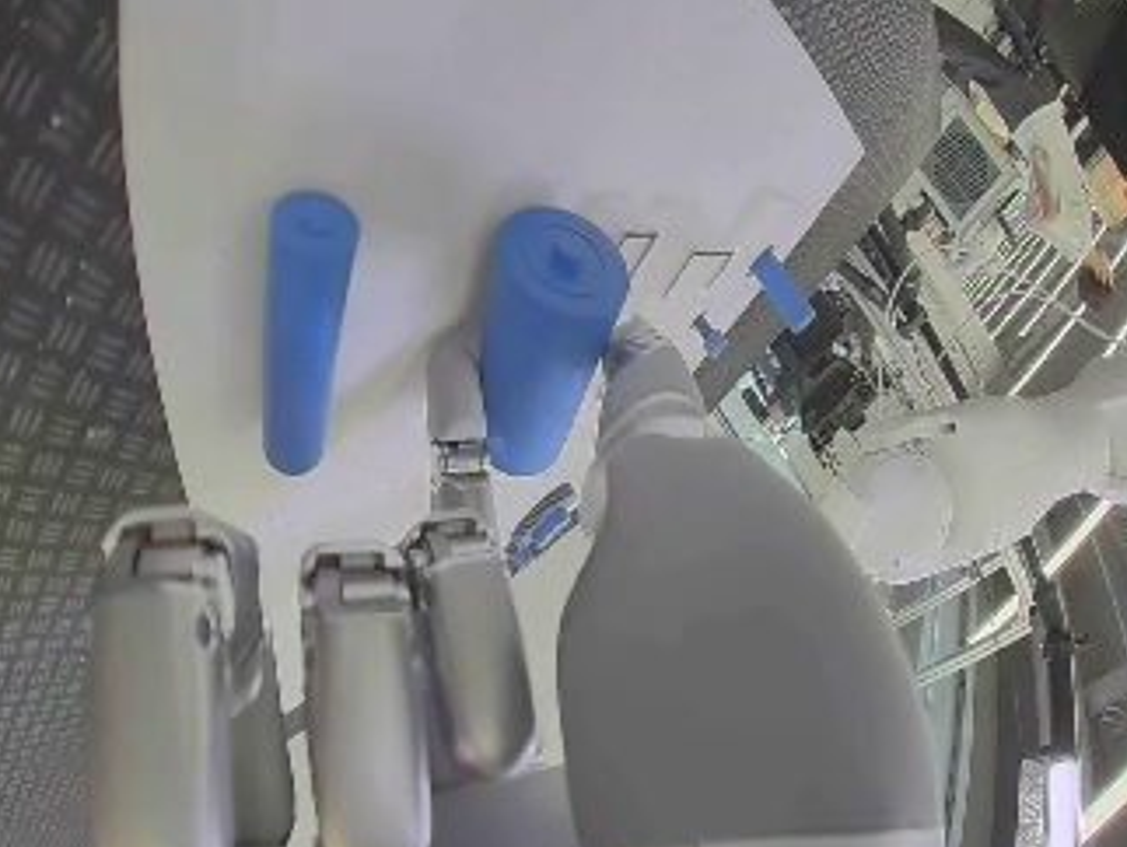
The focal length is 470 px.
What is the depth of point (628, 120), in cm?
10.7
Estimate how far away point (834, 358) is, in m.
1.528
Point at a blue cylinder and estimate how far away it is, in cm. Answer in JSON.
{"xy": [309, 239], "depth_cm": 6.2}
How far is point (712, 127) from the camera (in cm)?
13.1
